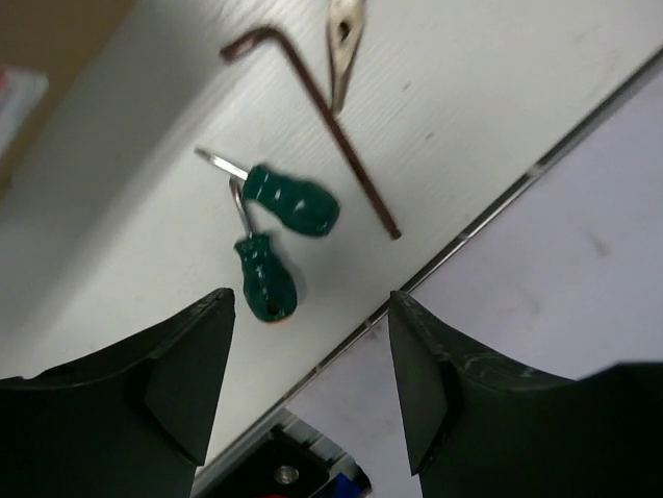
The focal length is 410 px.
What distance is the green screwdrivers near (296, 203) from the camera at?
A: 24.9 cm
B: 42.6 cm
A
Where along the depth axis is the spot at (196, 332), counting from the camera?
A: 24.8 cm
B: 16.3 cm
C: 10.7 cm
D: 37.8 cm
C
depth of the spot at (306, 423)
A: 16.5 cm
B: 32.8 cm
B
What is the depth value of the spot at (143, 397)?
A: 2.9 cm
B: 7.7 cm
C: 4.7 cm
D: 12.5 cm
B
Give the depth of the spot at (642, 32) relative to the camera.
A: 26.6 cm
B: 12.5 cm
A
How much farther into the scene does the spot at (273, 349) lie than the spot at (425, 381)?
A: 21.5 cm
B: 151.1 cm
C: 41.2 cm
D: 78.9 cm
A
